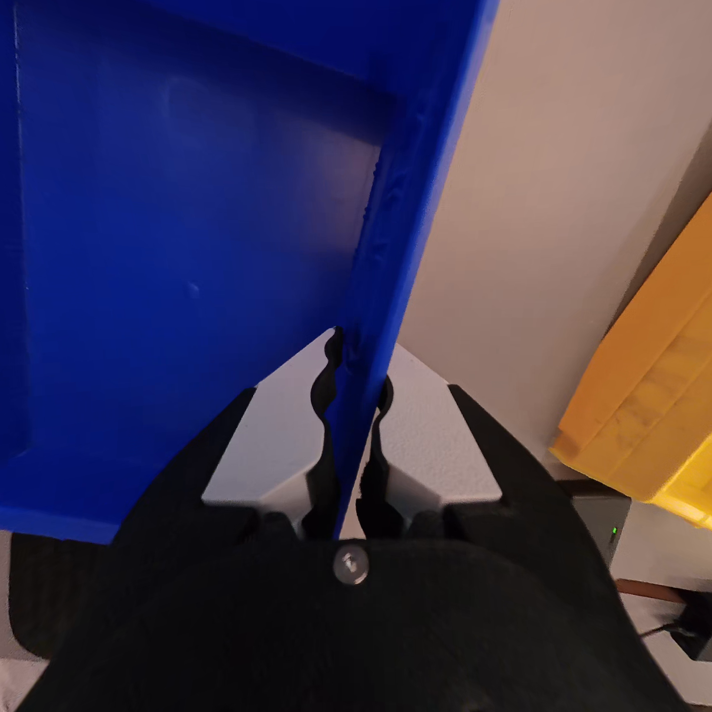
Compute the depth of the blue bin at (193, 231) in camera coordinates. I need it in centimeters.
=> About 17.2 cm.
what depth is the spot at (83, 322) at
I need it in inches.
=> About 7.2 in.
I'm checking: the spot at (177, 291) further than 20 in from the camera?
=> No.
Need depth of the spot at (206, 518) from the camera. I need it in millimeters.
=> About 61 mm.
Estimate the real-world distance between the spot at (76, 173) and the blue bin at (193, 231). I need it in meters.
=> About 0.064 m.
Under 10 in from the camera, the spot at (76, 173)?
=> Yes.
